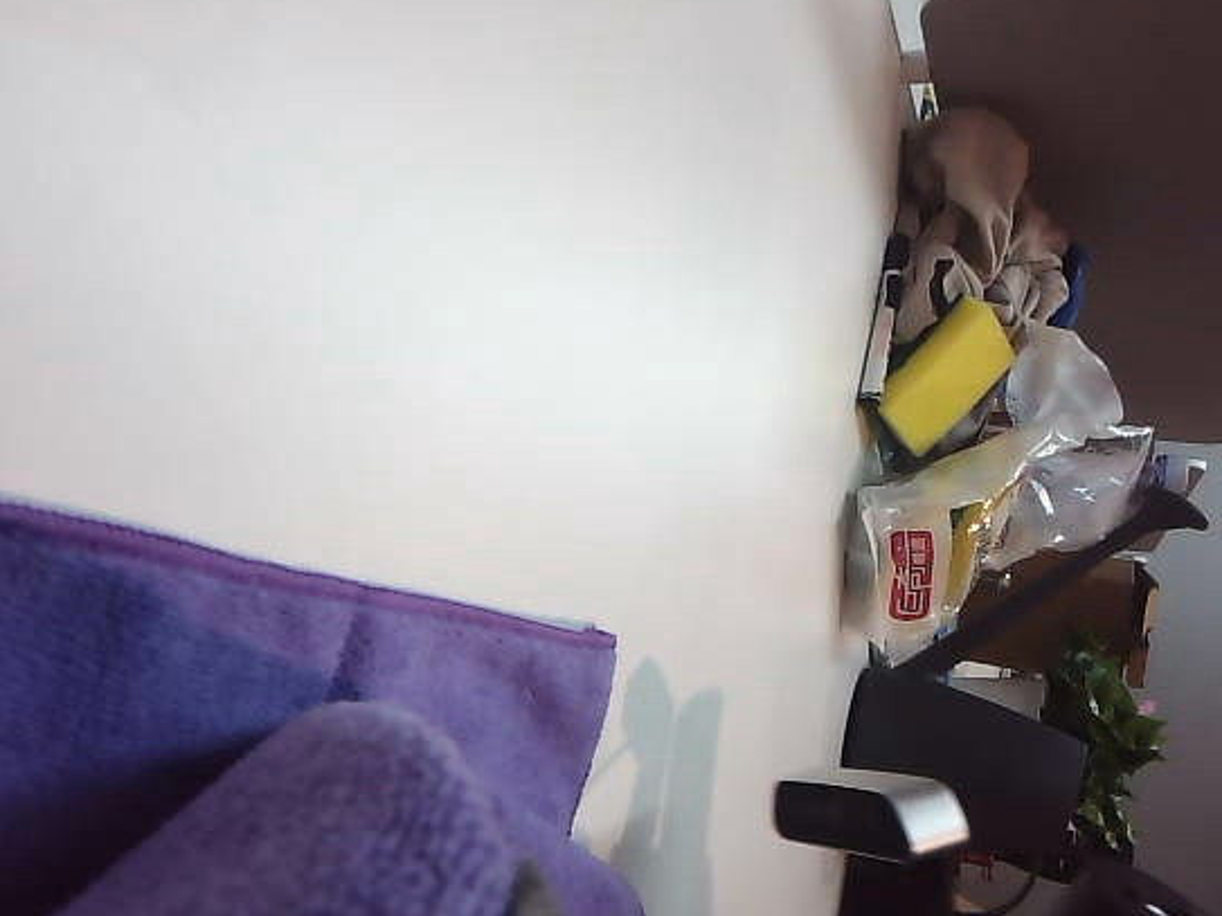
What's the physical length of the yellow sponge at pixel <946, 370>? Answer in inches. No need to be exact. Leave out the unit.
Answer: 4
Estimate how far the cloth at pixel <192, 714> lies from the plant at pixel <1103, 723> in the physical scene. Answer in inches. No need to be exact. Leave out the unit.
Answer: 58
